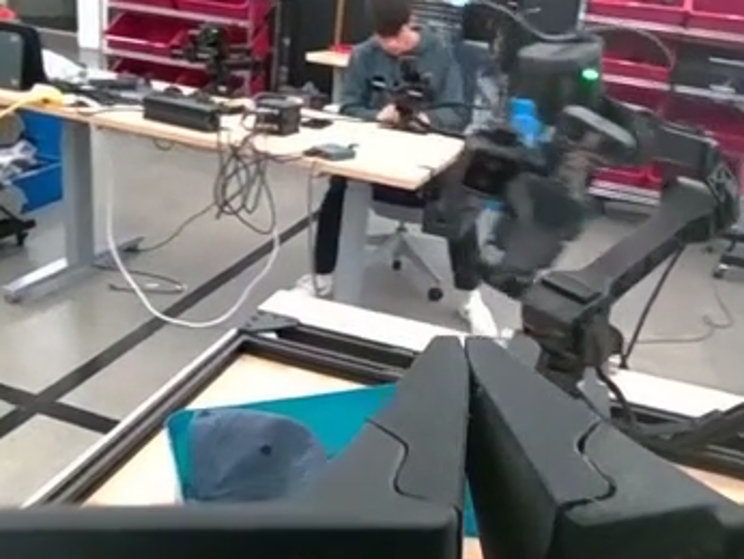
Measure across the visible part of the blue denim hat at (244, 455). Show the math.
Physical size ≈ 11.3 cm
Edge pixels: (190, 455), (325, 455)
Size in pixels = 325 - 190 = 135 px
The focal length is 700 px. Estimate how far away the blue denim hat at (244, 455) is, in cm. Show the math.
Distance = focal length × physical size / size in pixels = 700 × 11.3 / 135 = 58.6 cm
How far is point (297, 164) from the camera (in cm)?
213.9
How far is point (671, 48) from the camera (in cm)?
447.3
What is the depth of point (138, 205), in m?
3.814
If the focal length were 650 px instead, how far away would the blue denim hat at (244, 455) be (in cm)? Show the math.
Distance = focal length × physical size / size in pixels = 650 × 11.3 / 135 = 54.4 cm
